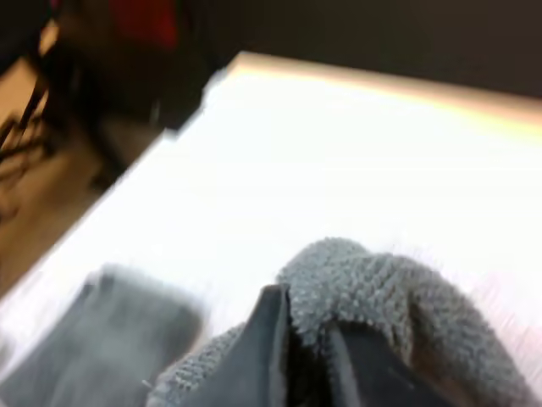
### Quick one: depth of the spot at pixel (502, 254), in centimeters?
41.3 cm.

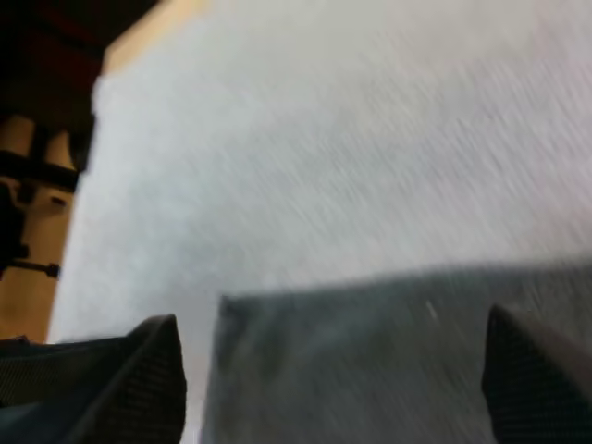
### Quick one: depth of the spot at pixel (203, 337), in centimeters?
35.0 cm.

